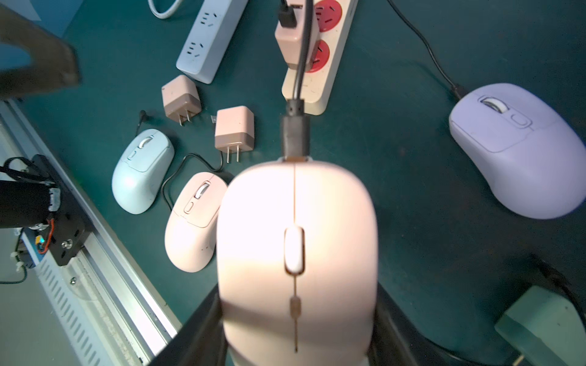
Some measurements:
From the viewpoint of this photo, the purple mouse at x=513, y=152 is 15.9 cm away.
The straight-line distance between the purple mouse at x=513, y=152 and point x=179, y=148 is 35.5 cm.
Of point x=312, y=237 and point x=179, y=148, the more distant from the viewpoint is point x=179, y=148.
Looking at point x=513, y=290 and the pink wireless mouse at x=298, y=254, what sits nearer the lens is the pink wireless mouse at x=298, y=254.
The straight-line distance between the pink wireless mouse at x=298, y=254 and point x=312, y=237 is 0.7 cm.
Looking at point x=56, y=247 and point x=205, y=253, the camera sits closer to point x=205, y=253.
